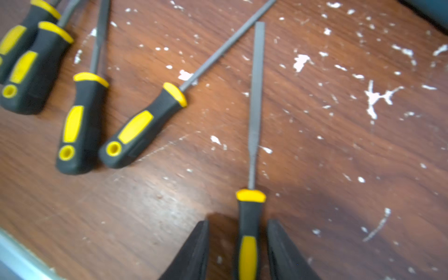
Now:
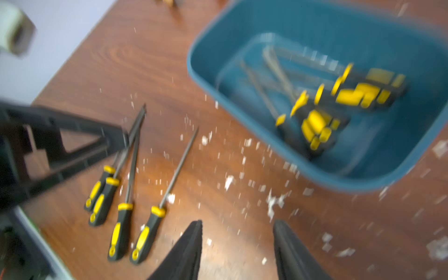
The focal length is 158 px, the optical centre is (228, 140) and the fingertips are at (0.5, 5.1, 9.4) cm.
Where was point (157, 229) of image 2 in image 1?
[165, 125]
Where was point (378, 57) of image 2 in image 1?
out of view
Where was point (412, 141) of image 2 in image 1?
out of view
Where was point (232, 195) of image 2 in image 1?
[308, 81]
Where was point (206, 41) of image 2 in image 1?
out of view
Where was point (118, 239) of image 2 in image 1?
[80, 133]
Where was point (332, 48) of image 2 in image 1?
out of view
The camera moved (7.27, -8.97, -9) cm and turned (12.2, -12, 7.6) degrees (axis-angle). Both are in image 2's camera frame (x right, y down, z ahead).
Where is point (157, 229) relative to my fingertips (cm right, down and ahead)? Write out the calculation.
In image 1: (165, 125)
Lens distortion: small, but non-square pixels can throw off triangulation
Depth ≈ 20.7 cm
Right of the camera ≈ -9.3 cm
Down from the camera ≈ 11.0 cm
From the fingertips = (right, down, depth) - fingertips = (-9.3, 11.0, 20.7) - (0.5, 5.1, 9.4) = (-9.8, 5.9, 11.3) cm
Would the fingertips close on that exact spot? no
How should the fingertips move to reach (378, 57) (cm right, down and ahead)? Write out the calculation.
In image 1: out of view, so can't triangulate
Depth ≈ 18.4 cm
Right of the camera ≈ 17.5 cm
Down from the camera ≈ -9.1 cm
From the fingertips = (right, down, depth) - fingertips = (17.5, -9.1, 18.4) - (0.5, 5.1, 9.4) = (17.0, -14.2, 9.0) cm
Would the fingertips close on that exact spot? no
